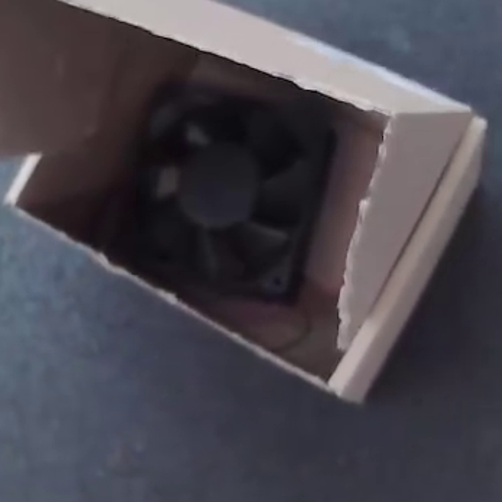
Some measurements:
Since the cardboard box at 71,49 won't move, the black fan must go to the left in the image to meet it.
Considering only the image's vertical axis, the way the black fan lies from the cardboard box at 71,49 is down.
